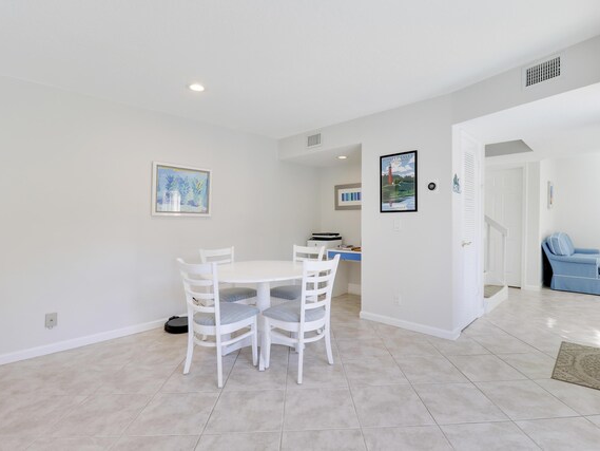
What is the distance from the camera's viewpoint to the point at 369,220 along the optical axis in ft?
11.8

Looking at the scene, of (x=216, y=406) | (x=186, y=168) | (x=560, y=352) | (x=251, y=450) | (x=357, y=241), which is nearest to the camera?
(x=251, y=450)

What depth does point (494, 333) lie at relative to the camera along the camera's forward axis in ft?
10.2

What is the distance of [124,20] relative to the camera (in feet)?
6.44

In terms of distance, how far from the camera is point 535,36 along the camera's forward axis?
2.01 m

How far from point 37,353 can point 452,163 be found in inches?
164

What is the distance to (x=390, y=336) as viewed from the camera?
3094mm

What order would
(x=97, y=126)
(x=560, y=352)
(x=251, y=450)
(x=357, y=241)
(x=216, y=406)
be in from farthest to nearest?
1. (x=357, y=241)
2. (x=97, y=126)
3. (x=560, y=352)
4. (x=216, y=406)
5. (x=251, y=450)

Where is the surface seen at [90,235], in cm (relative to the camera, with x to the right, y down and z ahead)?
(-203, 9, 311)

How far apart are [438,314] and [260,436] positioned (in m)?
2.13

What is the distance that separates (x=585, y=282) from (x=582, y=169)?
248 cm

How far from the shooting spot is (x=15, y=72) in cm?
266

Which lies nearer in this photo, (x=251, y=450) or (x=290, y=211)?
(x=251, y=450)

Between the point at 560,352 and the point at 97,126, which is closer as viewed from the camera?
the point at 560,352

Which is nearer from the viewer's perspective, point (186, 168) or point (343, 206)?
point (186, 168)

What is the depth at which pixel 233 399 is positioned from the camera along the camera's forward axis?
2.05 metres

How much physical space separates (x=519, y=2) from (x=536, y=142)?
2.45 m

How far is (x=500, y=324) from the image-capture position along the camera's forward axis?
336cm

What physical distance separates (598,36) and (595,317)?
10.4ft

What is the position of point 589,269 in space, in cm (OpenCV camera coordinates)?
(447, 68, 455)

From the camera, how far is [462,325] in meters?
3.21

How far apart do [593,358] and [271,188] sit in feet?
12.9

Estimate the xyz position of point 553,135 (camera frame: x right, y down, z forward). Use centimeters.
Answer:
(277, -98, 325)
